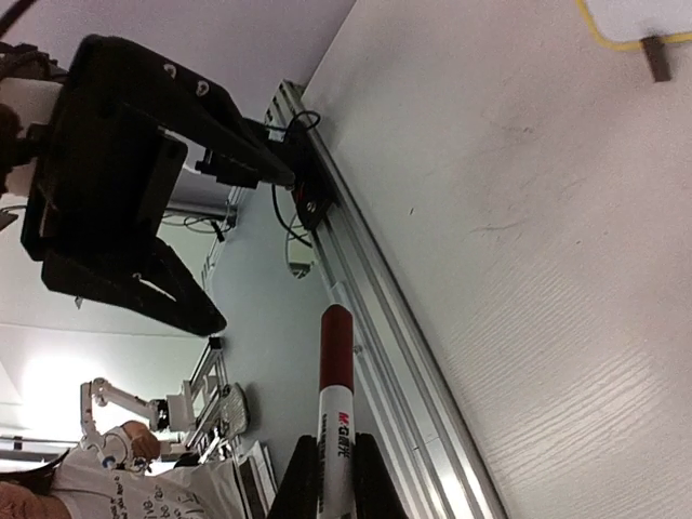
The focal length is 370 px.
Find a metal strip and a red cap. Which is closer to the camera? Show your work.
Metal strip: at (436, 464), depth ~ 28.7 cm
Red cap: at (337, 319), depth ~ 13.2 cm
Depths: 13.2 < 28.7
Closer to the camera: red cap
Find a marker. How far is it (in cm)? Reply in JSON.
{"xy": [337, 431], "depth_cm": 9.0}
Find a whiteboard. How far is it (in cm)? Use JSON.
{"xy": [619, 22], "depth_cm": 15.5}
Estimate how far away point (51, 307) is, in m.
1.279
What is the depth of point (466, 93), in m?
0.315
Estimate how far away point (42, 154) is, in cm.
12.0
